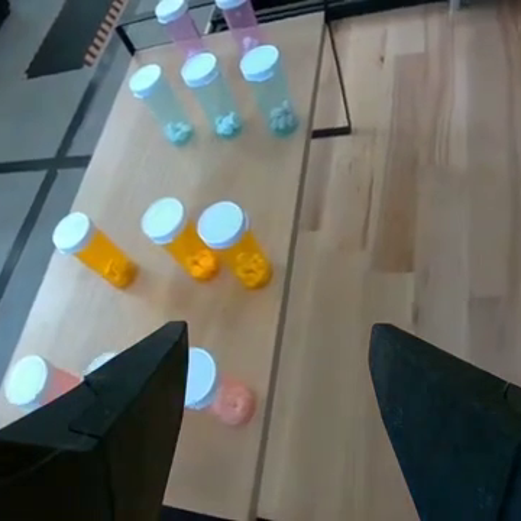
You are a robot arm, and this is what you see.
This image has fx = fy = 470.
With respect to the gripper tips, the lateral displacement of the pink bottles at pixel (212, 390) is 25 mm to the left.
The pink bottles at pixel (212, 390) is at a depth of 213 mm.
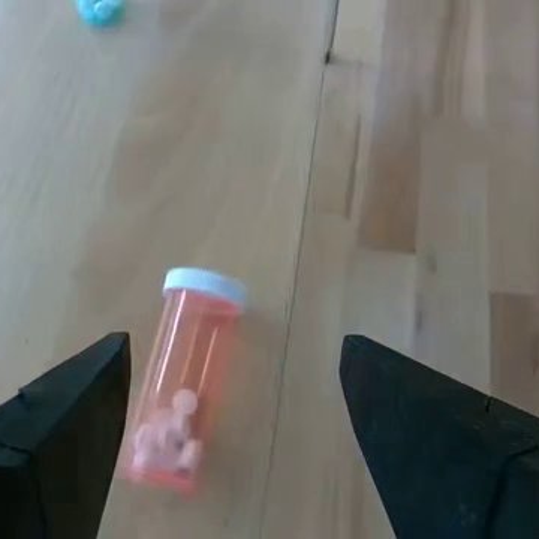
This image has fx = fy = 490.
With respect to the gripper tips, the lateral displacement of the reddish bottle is 16 mm to the left.
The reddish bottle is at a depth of 161 mm.
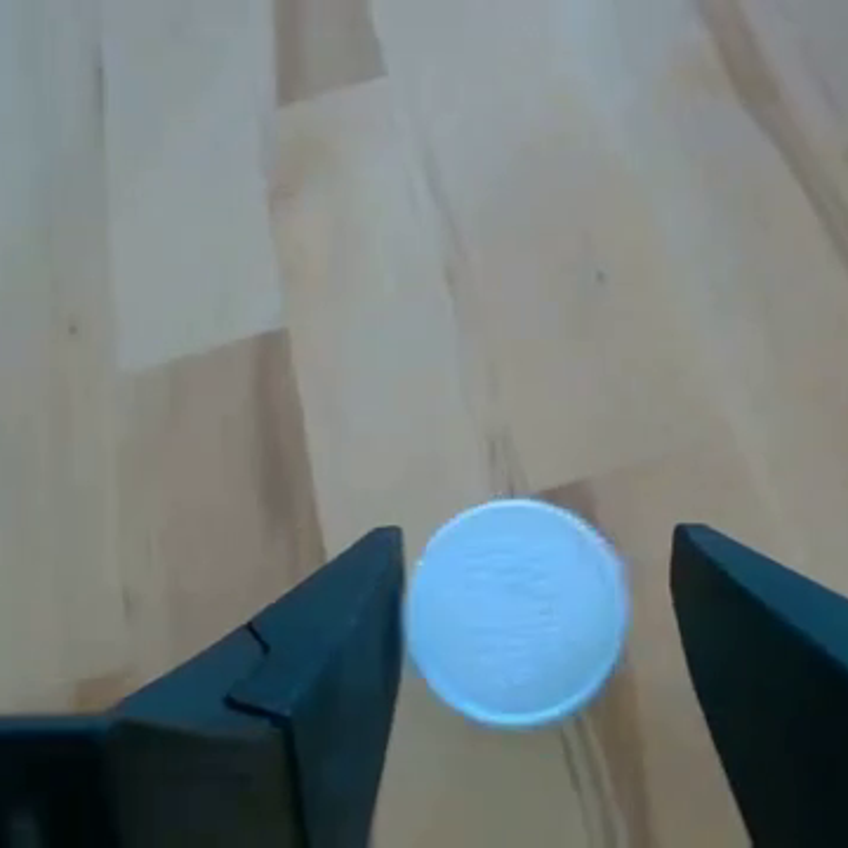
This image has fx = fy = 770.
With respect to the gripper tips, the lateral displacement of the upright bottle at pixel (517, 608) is 6 mm to the left.
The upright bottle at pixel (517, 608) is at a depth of 92 mm.
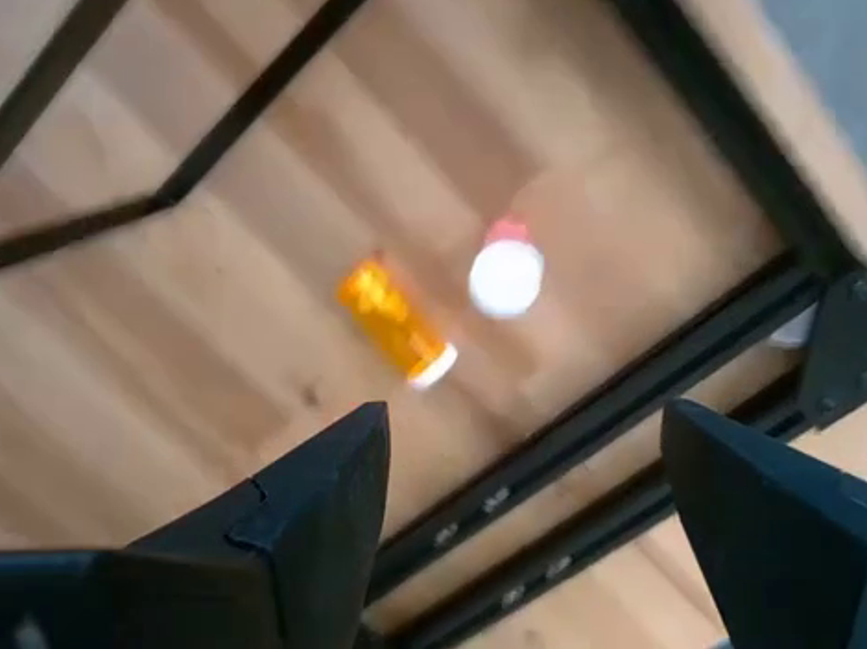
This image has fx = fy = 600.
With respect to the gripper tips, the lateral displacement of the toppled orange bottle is 53 mm to the left.
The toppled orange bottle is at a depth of 286 mm.
